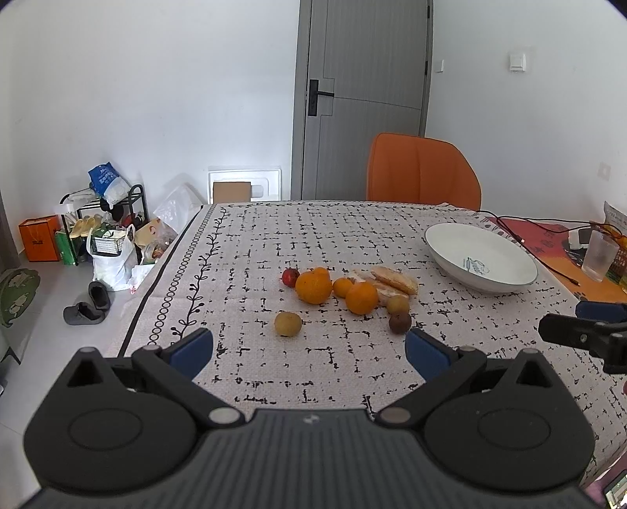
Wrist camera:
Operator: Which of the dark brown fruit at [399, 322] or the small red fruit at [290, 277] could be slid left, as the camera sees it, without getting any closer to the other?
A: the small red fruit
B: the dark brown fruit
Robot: A
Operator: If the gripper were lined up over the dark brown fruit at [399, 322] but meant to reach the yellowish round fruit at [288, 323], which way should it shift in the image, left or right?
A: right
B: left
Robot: B
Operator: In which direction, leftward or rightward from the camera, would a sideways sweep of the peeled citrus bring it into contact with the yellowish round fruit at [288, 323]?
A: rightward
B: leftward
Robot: B
